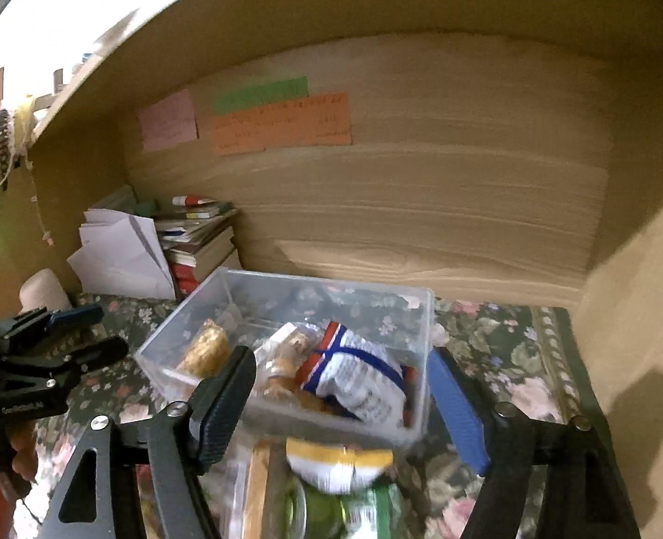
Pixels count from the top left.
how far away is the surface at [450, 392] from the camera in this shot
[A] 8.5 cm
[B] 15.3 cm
[A] 8.5 cm
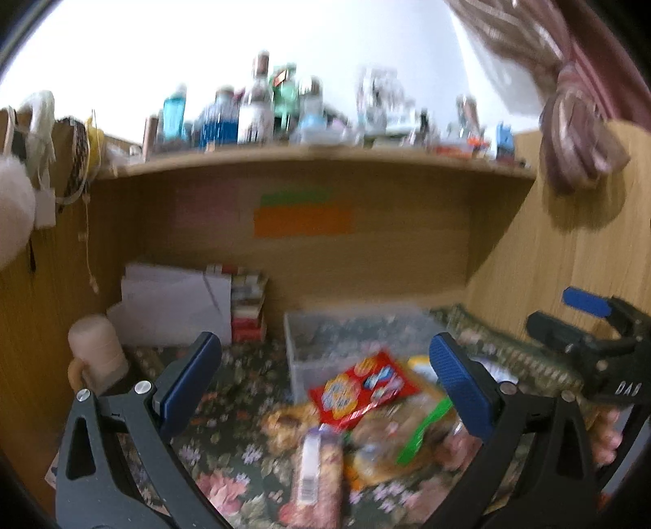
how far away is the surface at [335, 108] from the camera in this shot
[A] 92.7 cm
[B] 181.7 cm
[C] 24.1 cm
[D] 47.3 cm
[D] 47.3 cm
